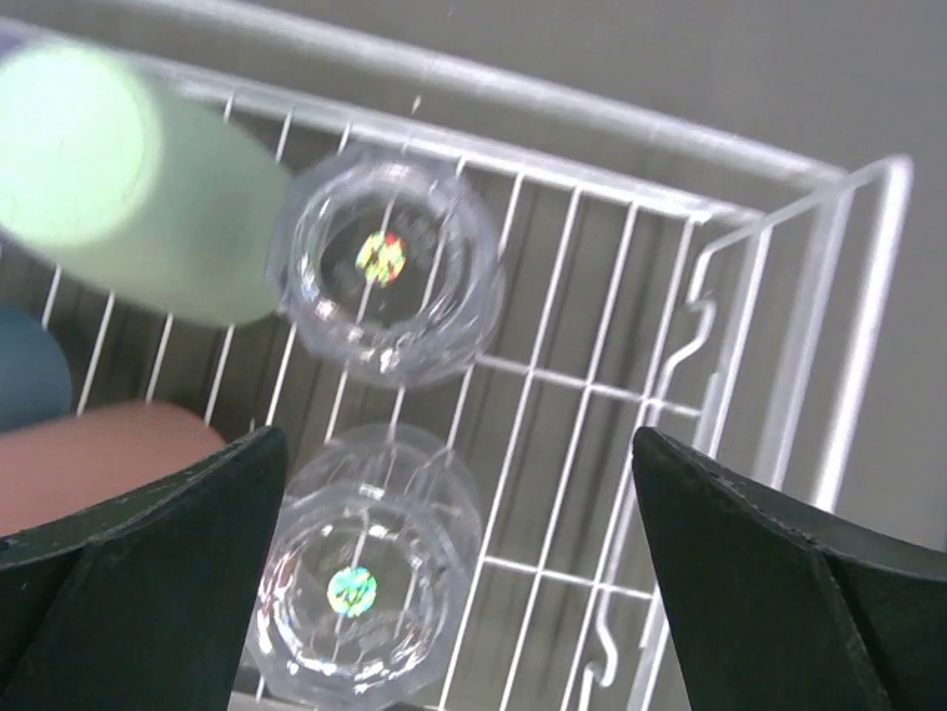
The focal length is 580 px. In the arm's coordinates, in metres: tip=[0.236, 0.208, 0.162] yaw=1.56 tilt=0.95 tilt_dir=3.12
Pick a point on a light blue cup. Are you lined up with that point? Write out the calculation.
Light blue cup: pixel (34, 369)
Going straight down, the gripper lands at: (458, 423)
Error right in the image ≈ -0.169 m
Error up in the image ≈ 0.022 m
Image right, in the arm's axes = (cos(yaw), sin(yaw)) = (cos(1.56), sin(1.56)) = (0.011, 1.000)
Image up, in the arm's axes = (-sin(yaw), cos(yaw)) = (-1.000, 0.011)
Move = error right · image right + error up · image up = -0.169 · (0.011, 1.000) + 0.022 · (-1.000, 0.011) = (-0.024, -0.169) m
Target = tip + move = (0.236, 0.208) + (-0.024, -0.169) = (0.212, 0.039) m
Length of the move = √((-0.024)² + (-0.169)²) = 0.171 m
Lined up (within 0.02 m)? 0.171 ≥ 0.02, so no
